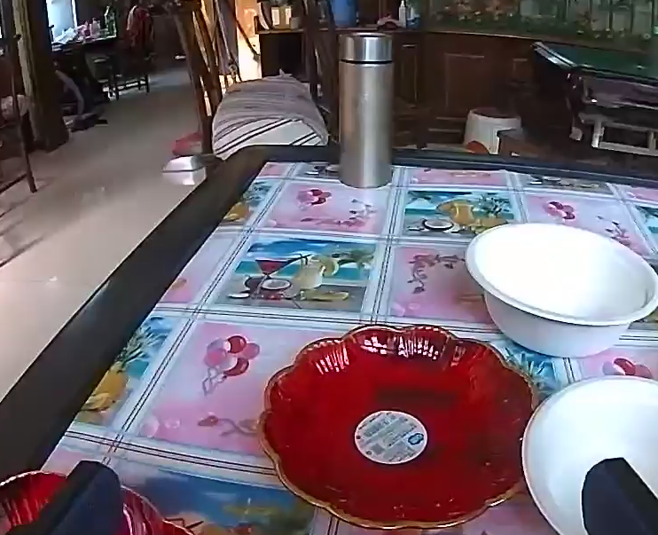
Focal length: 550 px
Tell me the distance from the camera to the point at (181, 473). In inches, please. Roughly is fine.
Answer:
12
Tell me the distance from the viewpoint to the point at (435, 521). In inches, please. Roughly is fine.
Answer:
9
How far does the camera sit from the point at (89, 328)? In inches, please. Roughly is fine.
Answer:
17
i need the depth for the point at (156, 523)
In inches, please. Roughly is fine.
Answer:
9
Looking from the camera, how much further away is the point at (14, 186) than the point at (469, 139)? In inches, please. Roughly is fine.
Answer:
22
